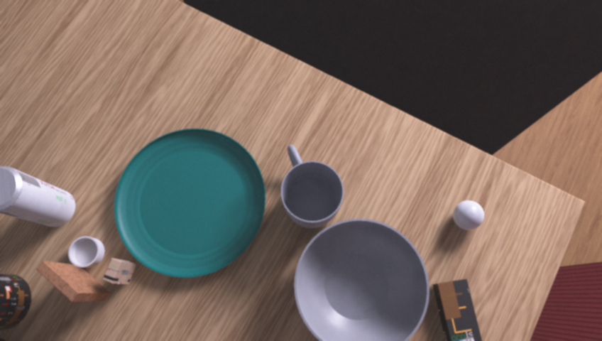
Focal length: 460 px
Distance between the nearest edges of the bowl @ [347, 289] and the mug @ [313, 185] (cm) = 0.7
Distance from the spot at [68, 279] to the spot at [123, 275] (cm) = 6.7
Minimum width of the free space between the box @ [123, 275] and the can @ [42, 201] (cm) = 10.4
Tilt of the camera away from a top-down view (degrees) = 15
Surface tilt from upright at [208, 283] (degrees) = 90
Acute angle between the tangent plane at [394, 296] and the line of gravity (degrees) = 57
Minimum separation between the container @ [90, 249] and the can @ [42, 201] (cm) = 3.4
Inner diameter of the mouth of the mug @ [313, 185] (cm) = 7.6
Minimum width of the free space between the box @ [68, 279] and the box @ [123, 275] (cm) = 1.9
